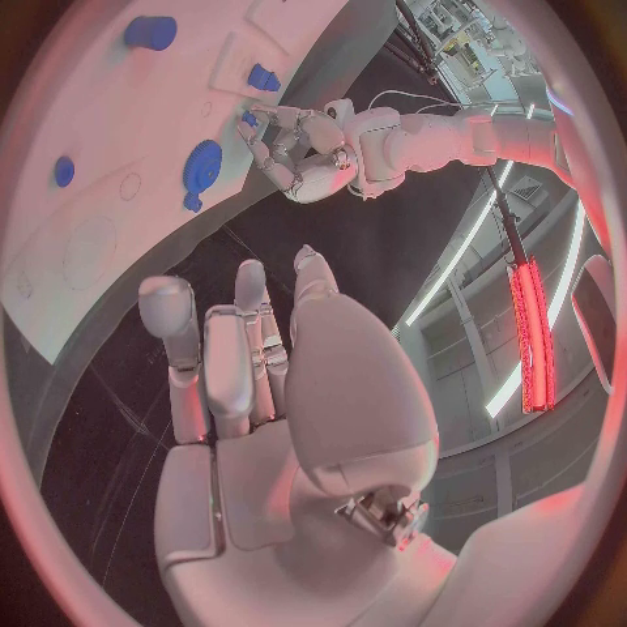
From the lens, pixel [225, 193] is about 29 cm away.
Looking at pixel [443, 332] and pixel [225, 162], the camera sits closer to pixel [225, 162].
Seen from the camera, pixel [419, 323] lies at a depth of 244 cm.
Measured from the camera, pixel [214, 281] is 78 cm away.
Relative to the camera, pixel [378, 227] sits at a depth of 87 cm.
